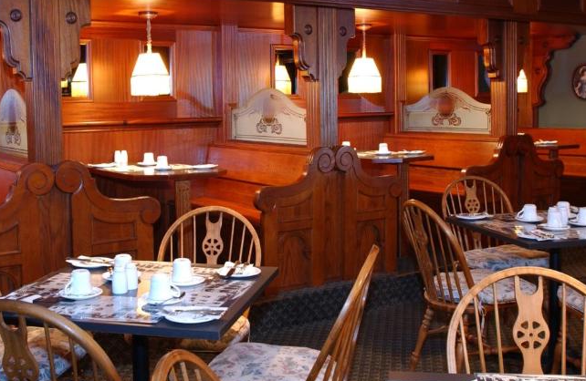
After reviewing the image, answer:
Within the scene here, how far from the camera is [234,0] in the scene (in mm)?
4502

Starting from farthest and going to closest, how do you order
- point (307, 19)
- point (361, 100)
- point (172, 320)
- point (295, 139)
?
point (361, 100) > point (295, 139) > point (307, 19) > point (172, 320)

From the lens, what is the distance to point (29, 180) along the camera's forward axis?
3735mm

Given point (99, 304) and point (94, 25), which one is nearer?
point (99, 304)

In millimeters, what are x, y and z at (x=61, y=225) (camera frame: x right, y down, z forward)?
(-1287, 196, 3884)

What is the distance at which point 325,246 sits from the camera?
194 inches

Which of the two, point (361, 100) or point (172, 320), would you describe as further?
point (361, 100)

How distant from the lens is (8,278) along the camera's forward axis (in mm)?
3733

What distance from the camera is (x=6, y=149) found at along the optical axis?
5045 mm

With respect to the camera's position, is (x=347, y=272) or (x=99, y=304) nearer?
(x=99, y=304)

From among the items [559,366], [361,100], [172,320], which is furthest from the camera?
[361,100]

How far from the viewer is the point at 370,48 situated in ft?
27.4

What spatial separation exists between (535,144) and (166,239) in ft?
14.2

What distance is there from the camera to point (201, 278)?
2768mm

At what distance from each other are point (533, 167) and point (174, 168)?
3.02 meters

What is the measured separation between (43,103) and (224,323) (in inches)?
83.2

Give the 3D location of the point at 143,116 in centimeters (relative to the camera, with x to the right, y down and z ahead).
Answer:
(-149, -74, 693)

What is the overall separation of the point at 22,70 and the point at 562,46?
8.14 metres

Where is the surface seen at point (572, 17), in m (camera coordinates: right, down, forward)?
(2.49, -1.54, 6.35)

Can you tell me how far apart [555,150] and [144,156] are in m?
3.70

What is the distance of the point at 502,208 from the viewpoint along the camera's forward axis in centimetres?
461

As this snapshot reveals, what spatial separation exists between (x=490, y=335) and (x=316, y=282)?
116 centimetres

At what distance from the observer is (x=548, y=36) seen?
9742 mm
